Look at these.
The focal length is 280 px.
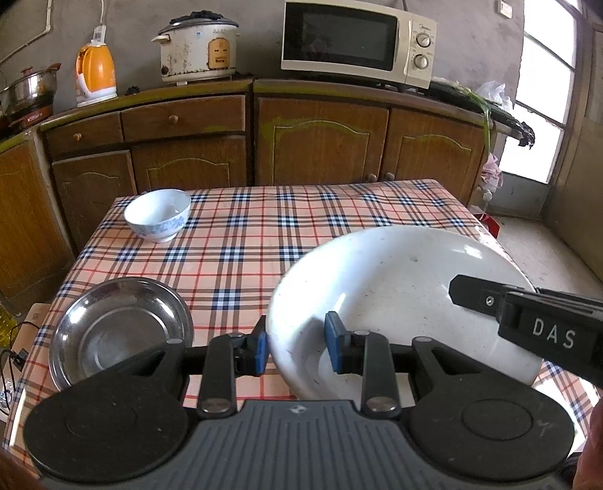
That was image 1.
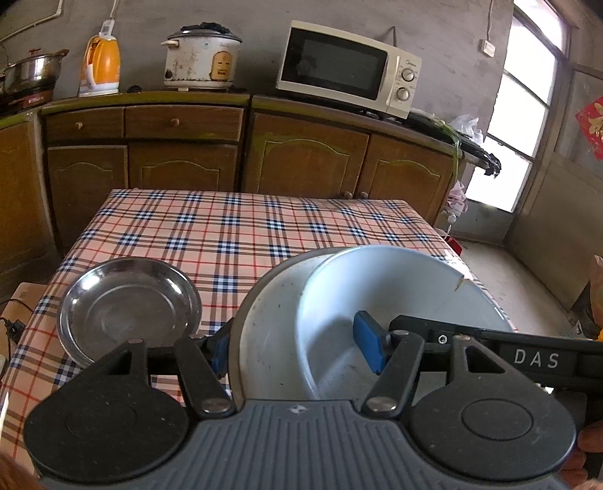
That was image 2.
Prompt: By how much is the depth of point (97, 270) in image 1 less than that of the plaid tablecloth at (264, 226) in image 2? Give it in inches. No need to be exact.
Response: 9 inches

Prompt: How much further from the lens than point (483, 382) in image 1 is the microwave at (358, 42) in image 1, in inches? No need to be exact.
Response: around 22 inches

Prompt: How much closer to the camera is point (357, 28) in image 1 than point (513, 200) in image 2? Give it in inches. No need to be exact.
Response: 51 inches

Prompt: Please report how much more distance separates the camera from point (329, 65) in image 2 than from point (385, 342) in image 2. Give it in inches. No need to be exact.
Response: around 25 inches

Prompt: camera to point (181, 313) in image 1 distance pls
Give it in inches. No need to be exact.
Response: around 13 inches

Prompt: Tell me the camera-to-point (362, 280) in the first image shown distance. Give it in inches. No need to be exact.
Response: around 7 inches

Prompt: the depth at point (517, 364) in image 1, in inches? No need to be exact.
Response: around 5 inches

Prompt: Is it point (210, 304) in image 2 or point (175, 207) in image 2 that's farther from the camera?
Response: point (175, 207) in image 2

